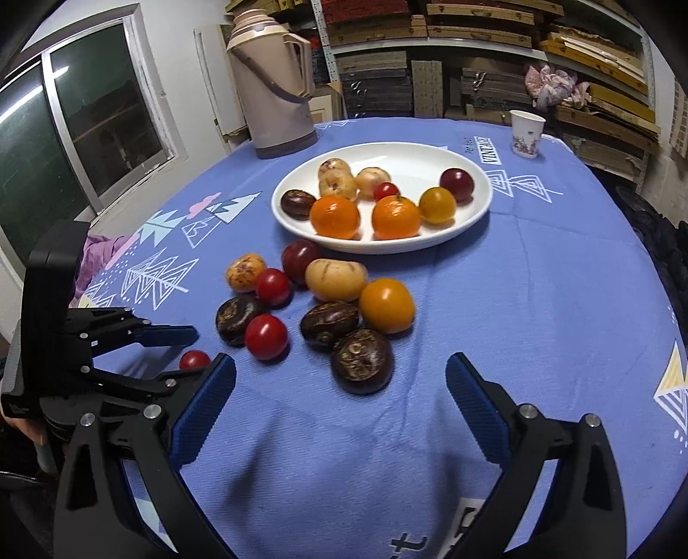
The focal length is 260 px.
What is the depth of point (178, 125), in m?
1.091
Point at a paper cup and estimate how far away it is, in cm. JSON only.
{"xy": [526, 127], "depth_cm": 32.2}
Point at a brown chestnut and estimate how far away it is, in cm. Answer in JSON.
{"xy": [235, 313], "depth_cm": 19.9}
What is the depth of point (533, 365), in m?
0.140
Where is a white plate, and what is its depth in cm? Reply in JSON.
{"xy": [414, 165], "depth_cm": 34.9}
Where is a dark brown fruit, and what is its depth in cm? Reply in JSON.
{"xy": [361, 361], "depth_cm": 15.2}
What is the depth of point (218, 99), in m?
1.232
